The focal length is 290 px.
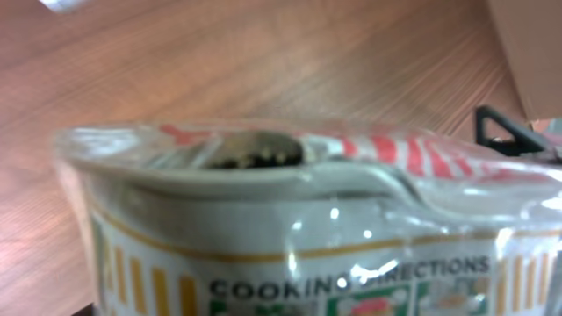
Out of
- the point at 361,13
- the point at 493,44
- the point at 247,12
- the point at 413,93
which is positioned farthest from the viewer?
the point at 493,44

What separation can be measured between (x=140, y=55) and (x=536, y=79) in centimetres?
87.5

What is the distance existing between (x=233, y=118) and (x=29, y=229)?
0.238m

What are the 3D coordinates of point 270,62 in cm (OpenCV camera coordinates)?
(-1.6, -13.5, 39.8)

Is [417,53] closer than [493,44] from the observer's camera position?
Yes

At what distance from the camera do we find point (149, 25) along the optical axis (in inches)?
12.89

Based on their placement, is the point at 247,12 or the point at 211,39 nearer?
the point at 211,39

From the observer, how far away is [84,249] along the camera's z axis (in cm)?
29.2

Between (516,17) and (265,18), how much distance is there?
631mm

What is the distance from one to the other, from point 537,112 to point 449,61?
362 millimetres

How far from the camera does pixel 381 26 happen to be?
0.504 meters

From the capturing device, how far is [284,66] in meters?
0.409

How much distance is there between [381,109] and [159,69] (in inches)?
14.08

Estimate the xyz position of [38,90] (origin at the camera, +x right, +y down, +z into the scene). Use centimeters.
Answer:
(-24.1, -6.7, 27.8)

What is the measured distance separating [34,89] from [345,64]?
401 millimetres

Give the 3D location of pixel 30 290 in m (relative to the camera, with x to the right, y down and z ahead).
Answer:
(-0.242, 0.127, 0.271)

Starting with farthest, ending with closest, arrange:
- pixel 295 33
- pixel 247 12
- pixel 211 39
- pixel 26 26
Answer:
pixel 295 33, pixel 247 12, pixel 211 39, pixel 26 26

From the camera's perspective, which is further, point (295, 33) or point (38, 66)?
point (295, 33)

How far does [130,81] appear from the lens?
1.038 feet

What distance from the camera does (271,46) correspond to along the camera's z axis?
1.312 feet

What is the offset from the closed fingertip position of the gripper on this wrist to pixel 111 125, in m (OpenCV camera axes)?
(-0.183, -0.070, 0.211)

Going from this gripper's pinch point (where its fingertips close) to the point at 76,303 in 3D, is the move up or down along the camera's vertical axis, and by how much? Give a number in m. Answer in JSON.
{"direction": "down", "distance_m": 0.113}

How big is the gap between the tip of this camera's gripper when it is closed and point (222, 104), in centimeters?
29.8

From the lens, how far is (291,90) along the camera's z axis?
413 mm

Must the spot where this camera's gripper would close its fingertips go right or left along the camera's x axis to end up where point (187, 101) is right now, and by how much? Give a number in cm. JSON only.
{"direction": "left", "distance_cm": 11.4}

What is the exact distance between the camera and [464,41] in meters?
0.623

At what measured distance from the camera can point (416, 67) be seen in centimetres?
54.4
